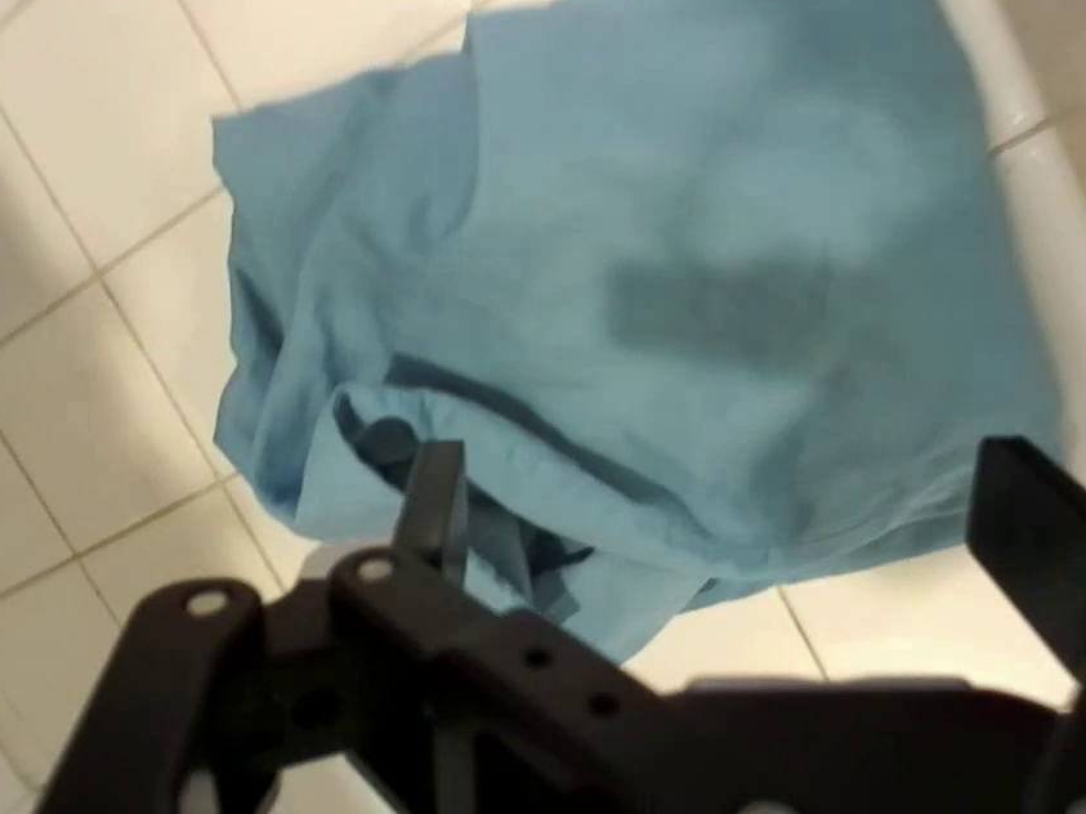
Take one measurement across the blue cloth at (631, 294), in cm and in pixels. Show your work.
True size ~ 29.4 cm
Endpoints: (218, 437), (991, 171)
Size in pixels = sqrt((991 - 218)**2 + (437 - 171)**2) = 817 px
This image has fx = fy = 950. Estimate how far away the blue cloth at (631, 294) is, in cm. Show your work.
Depth = focal length * true size / size in pixels = 950 * 29.4 / 817 = 34.2 cm
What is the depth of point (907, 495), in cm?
32.1
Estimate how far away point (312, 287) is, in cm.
32.9
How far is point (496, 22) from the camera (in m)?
0.299
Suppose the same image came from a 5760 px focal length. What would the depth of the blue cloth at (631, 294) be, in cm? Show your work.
Depth = focal length * true size / size in pixels = 5760 * 29.4 / 817 = 207.3 cm
